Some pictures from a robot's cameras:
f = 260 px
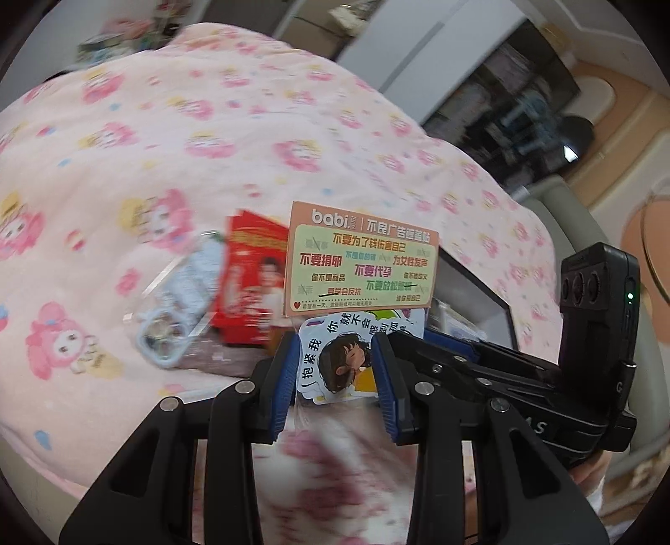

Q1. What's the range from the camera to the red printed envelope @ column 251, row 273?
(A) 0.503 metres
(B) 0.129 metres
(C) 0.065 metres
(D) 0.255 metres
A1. (D)

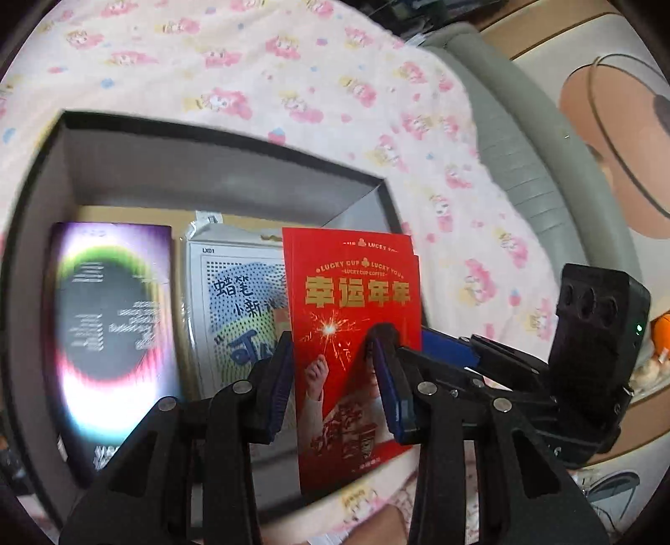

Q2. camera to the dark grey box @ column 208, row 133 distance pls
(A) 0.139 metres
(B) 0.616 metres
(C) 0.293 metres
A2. (A)

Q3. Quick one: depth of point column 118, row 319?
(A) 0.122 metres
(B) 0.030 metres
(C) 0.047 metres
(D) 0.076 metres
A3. (A)

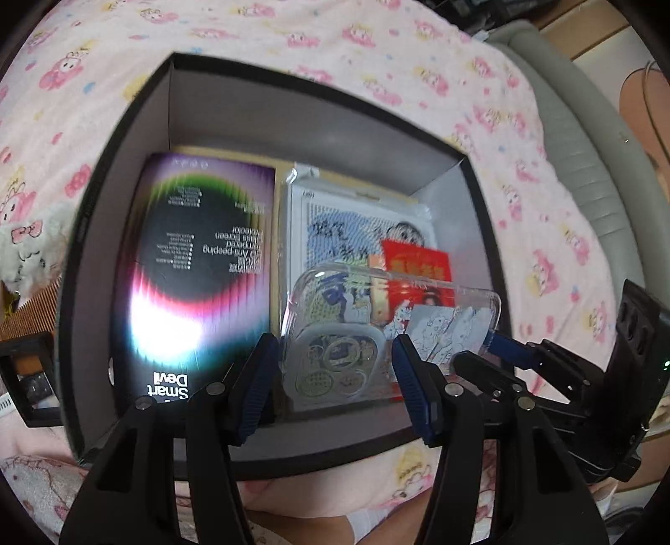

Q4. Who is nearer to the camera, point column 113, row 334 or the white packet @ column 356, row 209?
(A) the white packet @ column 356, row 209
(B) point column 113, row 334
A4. (B)

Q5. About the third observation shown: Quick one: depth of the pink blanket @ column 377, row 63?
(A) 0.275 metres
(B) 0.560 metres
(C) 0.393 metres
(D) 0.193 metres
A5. (C)

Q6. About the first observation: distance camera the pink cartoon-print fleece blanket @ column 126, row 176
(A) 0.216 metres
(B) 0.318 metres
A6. (A)

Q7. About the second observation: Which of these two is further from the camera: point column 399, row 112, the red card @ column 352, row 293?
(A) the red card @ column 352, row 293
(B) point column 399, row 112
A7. (B)

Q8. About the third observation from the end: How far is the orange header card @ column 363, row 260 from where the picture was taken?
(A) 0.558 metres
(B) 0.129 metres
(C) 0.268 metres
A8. (B)

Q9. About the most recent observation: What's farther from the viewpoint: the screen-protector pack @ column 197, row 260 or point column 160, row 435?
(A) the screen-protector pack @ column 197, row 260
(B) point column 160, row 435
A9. (A)

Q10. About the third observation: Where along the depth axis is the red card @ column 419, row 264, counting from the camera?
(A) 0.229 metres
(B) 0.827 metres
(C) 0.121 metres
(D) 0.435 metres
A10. (A)

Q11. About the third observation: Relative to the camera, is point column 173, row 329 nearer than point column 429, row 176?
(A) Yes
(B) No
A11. (A)

